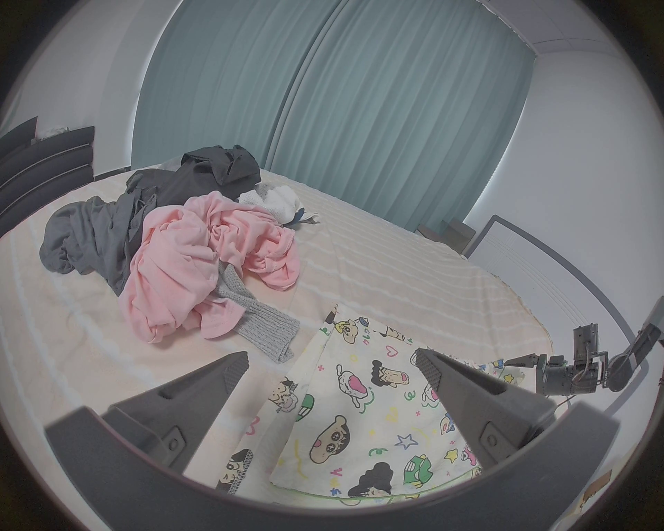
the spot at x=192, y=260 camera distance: 155 mm
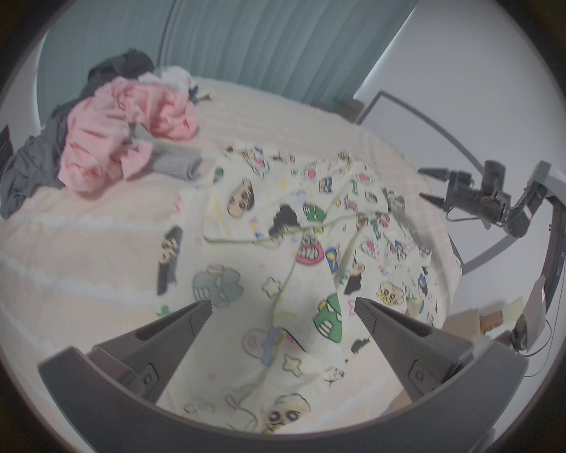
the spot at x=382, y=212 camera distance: 326 mm
